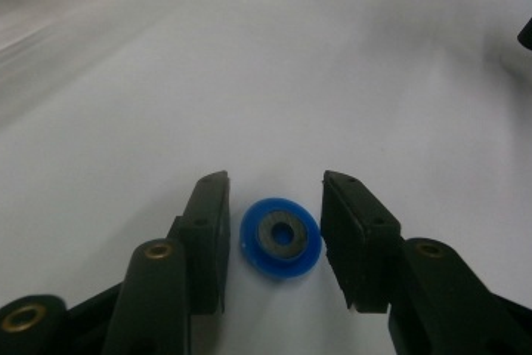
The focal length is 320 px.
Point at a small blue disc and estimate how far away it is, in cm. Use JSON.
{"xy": [281, 238], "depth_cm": 9.2}
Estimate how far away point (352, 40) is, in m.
0.202
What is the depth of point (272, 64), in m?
0.171
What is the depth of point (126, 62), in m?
0.149
